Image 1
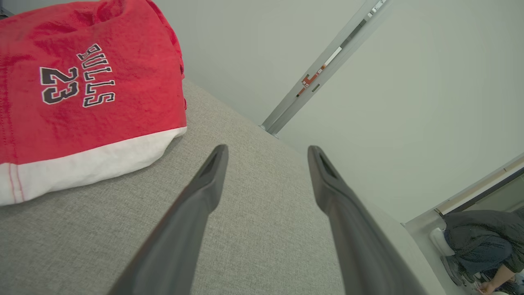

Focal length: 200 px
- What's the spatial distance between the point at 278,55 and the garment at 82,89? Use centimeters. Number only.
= 58.4
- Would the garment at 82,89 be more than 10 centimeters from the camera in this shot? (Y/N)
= Y
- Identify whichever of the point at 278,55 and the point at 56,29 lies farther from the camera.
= point at 278,55
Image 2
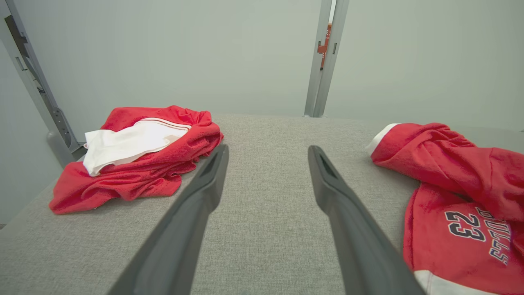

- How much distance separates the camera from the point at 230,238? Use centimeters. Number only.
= 20.1
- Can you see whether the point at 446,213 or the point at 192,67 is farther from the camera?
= point at 192,67
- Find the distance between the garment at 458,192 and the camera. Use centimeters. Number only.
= 22.9
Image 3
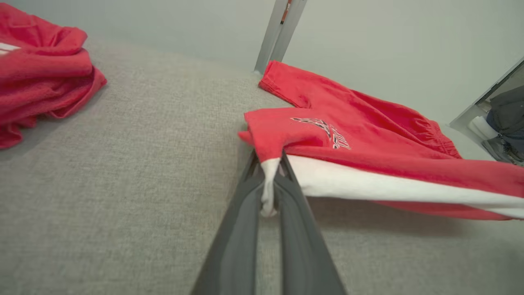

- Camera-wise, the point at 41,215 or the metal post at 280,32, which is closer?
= point at 41,215
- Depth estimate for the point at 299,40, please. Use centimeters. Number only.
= 58.5
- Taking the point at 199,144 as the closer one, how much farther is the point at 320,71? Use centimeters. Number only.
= 48.4
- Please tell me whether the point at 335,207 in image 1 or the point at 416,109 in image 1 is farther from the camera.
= point at 416,109 in image 1
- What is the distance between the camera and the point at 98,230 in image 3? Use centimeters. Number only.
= 11.0
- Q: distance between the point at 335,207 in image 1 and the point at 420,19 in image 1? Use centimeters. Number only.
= 79.9
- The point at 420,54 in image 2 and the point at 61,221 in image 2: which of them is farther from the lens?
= point at 420,54 in image 2
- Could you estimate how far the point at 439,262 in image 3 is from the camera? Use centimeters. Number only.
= 17.1
